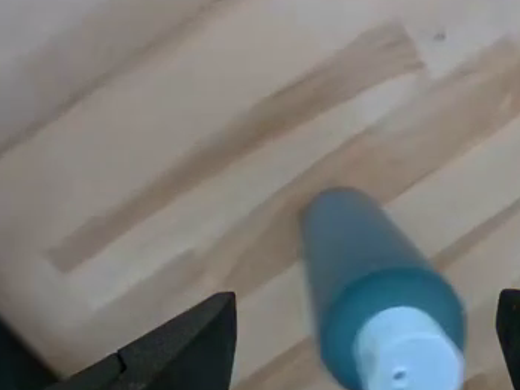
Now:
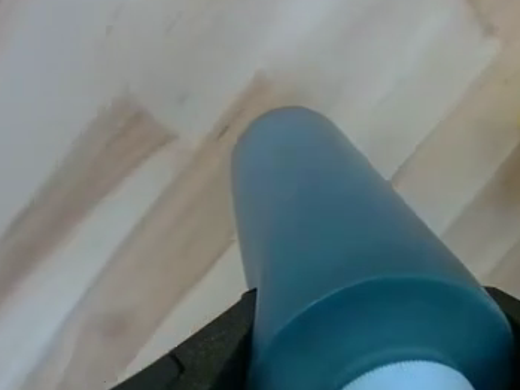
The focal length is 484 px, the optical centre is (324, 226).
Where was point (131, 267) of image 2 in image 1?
[342, 166]
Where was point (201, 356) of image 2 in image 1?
on the gripper
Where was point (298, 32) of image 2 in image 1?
out of view
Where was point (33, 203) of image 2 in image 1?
[291, 83]
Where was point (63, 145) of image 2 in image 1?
[335, 43]
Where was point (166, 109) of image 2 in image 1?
[424, 40]
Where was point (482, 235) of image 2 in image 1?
out of view
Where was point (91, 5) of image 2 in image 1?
out of view
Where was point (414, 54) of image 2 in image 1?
out of view
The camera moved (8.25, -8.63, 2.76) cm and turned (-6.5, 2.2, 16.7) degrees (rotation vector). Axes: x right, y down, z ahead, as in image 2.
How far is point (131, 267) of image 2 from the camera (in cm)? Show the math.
Same point in image 1: (342, 166)
Lens distortion: small
With the camera's turn undone = (342, 166) rotated by (6.5, -2.2, -16.7) degrees = (297, 110)
Shift in x = 297 - 131 = 166 px
Pixels from centre = 297 - 324 = -27 px
Depth = (focal length × move right - pixels from centre × move ahead) / shift = (484 × 8.25 - (-27) × 2.76) / 166 = (3993 - (-74.52)) / 166 = 4067.52 / 166 = 24.5 cm
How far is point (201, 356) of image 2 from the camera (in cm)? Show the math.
Same point in image 1: it moves with the camera, so can't triangulate
Estimated depth ≈ 7.3 cm
